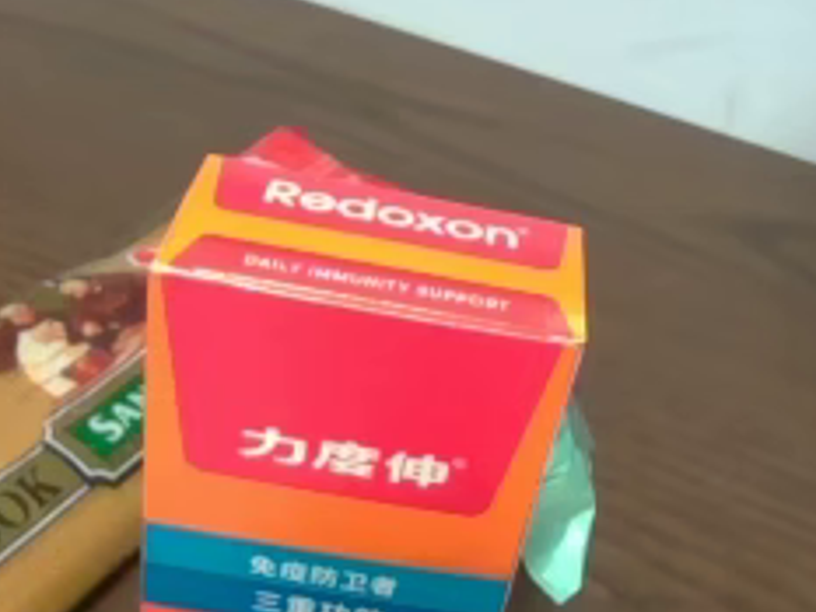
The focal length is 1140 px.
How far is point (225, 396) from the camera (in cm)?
18.4
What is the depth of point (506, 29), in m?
0.627
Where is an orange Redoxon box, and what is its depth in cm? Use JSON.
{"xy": [365, 330], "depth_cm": 17.7}
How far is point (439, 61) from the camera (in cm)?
62.1
